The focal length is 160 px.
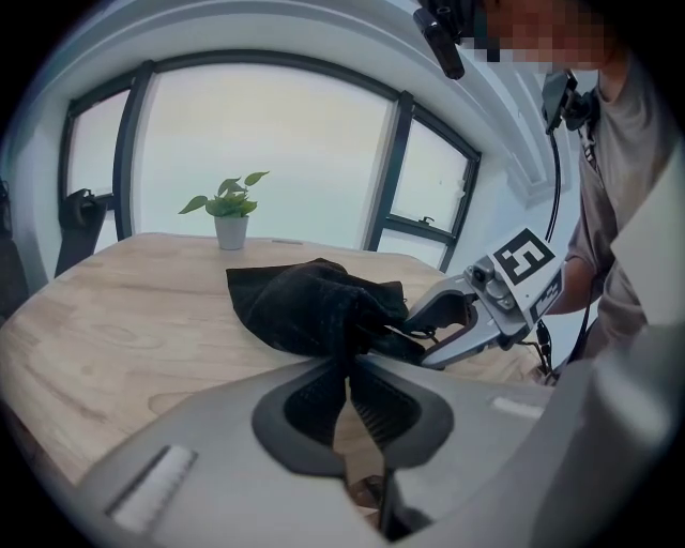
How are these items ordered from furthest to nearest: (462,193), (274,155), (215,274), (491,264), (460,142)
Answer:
1. (462,193)
2. (460,142)
3. (274,155)
4. (215,274)
5. (491,264)

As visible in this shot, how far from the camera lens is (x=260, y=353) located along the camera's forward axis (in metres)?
0.167

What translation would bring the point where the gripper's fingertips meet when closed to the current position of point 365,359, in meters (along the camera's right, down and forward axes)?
(0.005, 0.001, -0.013)

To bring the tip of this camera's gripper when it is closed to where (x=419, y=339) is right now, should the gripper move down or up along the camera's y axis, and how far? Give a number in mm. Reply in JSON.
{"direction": "down", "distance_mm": 52}

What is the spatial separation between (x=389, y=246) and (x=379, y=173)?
1.711 ft

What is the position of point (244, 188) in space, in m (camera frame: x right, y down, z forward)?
(-0.282, -0.245, 0.379)

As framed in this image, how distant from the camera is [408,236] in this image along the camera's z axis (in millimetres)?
1194

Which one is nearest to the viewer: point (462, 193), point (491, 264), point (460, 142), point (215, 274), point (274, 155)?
point (491, 264)

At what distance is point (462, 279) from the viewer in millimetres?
187

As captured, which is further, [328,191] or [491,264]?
[328,191]

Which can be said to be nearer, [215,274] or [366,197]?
[215,274]

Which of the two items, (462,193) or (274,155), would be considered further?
(462,193)

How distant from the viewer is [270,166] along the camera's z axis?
0.753 m

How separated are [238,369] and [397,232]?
120.8 centimetres

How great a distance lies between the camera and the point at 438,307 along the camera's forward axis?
199mm

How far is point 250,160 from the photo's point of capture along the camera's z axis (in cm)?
70.2

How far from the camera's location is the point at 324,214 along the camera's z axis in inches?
38.47

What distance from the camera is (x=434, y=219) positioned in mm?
1239

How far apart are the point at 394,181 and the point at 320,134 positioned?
0.536 m

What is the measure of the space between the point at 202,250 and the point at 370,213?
3.147 ft

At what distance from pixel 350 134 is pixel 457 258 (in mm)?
1350

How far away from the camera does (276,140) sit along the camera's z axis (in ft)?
2.287

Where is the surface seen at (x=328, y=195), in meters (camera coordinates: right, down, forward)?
(-0.104, -0.496, 0.929)

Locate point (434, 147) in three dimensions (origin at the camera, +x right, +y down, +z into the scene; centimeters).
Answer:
(67.7, -98.0, 94.1)

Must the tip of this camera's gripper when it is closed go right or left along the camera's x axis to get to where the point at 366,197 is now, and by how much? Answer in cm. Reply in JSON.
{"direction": "right", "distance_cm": 13.7}

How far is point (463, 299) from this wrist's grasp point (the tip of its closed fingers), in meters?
0.158

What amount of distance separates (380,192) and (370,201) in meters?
0.097
